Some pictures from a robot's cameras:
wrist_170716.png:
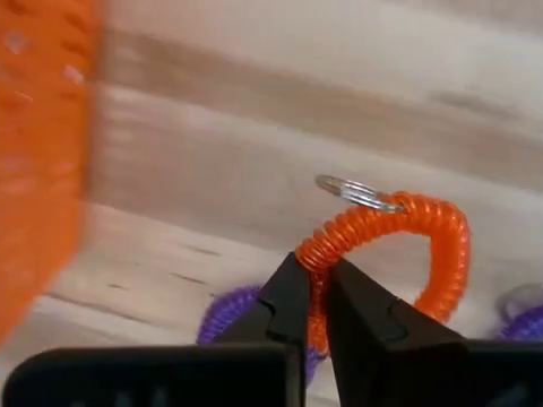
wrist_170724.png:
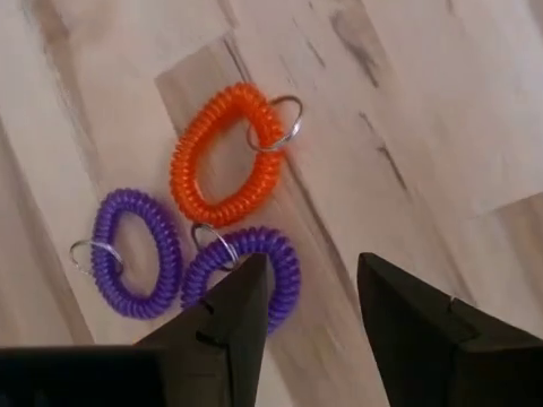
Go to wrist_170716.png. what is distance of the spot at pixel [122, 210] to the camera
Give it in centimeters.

About 14.1 cm.

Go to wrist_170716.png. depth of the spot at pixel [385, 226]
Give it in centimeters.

About 11.0 cm.

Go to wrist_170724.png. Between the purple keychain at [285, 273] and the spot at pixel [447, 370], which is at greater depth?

The purple keychain at [285, 273].

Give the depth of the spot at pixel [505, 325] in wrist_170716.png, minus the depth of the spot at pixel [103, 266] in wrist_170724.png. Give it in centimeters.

-3.5 cm.

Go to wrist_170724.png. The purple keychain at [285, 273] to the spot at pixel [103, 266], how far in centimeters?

About 8.7 cm.

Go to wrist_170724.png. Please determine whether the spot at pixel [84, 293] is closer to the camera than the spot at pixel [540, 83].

No.

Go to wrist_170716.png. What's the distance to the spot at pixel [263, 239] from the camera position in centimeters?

About 13.8 cm.

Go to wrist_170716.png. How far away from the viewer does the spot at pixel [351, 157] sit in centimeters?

About 12.5 cm.

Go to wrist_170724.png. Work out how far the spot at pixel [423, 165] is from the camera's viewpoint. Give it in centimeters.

About 13.0 cm.

